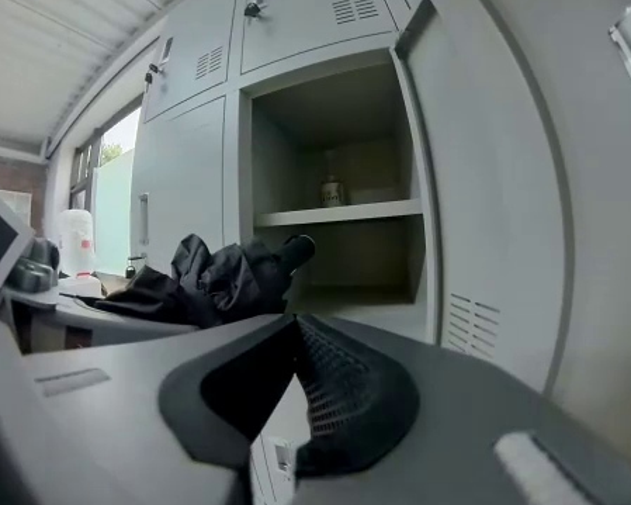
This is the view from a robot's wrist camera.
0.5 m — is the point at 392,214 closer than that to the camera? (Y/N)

Y

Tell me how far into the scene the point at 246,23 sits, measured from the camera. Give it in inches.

9.4 in

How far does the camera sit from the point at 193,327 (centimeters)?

12.8 cm

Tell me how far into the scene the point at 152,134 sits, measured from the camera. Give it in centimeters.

32.7 cm

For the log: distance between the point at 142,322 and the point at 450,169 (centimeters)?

27.4 cm

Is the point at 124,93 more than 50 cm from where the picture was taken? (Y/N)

Y

